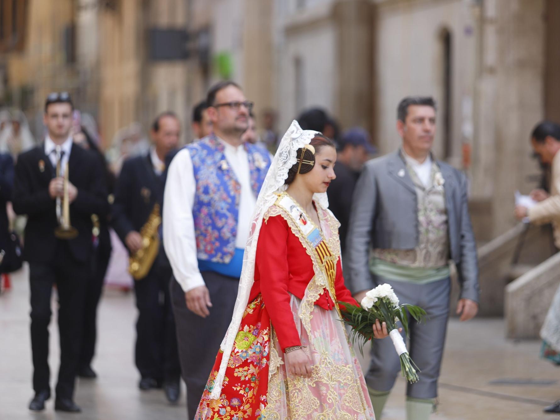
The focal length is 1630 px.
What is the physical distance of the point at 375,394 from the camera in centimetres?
975

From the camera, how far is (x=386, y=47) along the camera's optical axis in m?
27.8

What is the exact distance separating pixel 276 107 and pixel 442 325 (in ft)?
80.5

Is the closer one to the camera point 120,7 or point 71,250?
point 71,250

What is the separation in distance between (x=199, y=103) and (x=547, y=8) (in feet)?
26.5

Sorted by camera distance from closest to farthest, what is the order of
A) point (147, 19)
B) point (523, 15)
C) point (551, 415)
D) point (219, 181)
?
point (219, 181)
point (551, 415)
point (523, 15)
point (147, 19)

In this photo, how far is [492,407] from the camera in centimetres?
1221

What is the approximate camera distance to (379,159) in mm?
10167

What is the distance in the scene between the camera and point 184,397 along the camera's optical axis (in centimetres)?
1311

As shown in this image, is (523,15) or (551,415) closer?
(551,415)

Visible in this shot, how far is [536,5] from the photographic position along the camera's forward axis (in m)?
20.1

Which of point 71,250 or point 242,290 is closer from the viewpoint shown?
point 242,290

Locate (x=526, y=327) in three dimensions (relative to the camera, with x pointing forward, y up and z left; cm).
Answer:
(1703, -123, -258)

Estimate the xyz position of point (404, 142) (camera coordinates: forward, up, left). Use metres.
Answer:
(10.29, 0.42, -0.79)

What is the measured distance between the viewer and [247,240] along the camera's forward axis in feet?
26.1

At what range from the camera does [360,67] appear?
28.8 m

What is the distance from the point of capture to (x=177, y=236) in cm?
953

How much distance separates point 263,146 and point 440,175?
6.18ft

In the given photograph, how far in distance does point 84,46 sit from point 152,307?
62.8 m

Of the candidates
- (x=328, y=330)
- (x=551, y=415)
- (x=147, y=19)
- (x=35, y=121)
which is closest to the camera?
(x=328, y=330)

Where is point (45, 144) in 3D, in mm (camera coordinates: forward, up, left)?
(12169, 489, 1751)

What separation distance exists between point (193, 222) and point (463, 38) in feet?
47.3

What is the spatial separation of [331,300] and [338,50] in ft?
69.9
